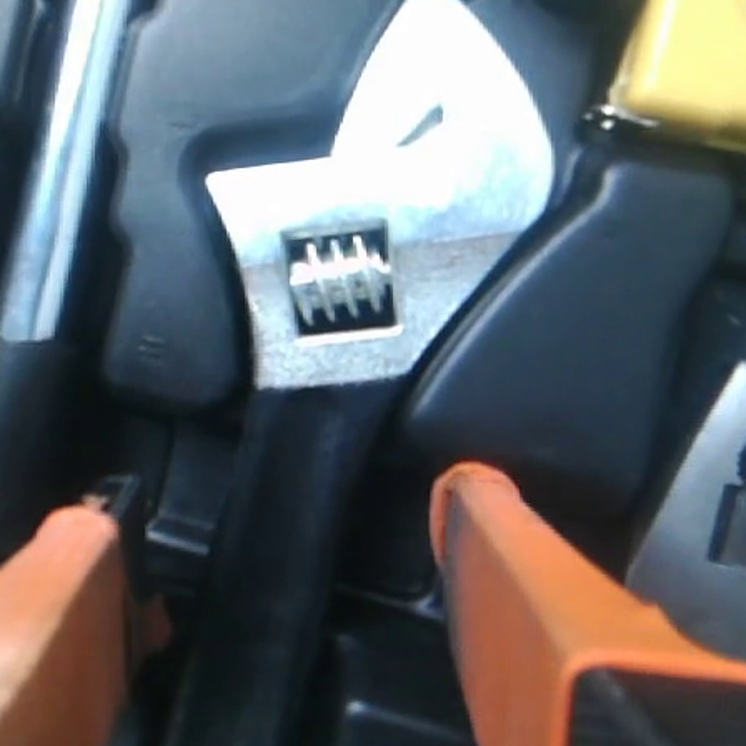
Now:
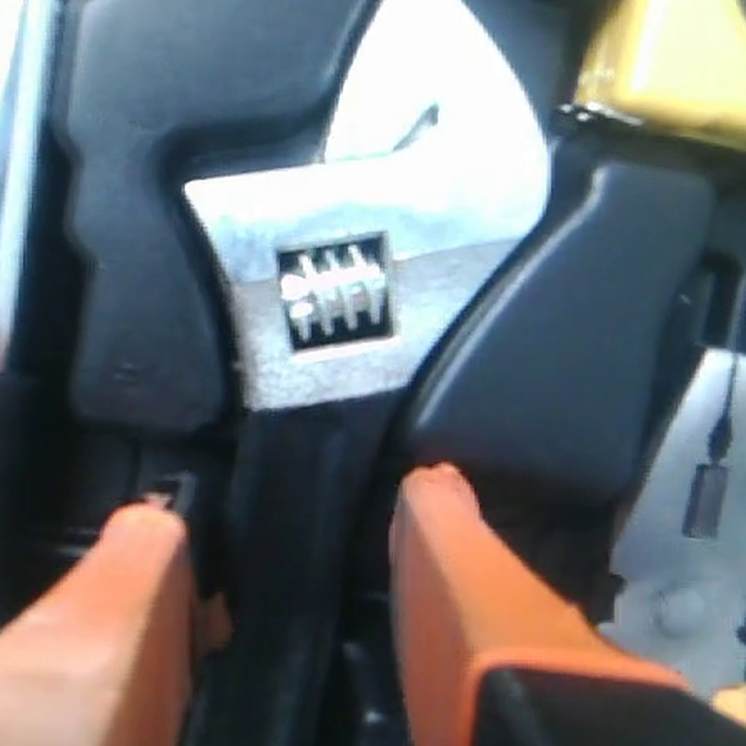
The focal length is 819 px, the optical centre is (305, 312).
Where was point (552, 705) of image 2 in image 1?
on the gripper
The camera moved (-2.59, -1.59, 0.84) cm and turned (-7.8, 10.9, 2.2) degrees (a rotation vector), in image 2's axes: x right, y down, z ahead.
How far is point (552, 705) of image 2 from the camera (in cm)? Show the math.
Same point in image 1: it moves with the camera, so can't triangulate
Depth ≈ 6.5 cm
